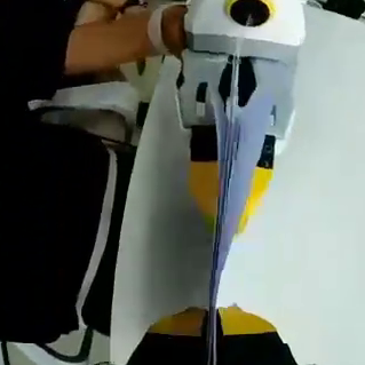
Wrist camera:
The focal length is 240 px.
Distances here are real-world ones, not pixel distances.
How far is point (317,131) away from point (294,2)?
197 millimeters

In this picture, how far from the camera is point (288,224)?
246 millimeters

At what distance from the camera does point (307,98) appear?
282 millimeters

Point (276,268) closer than point (45,364)? Reply YES or NO.
YES

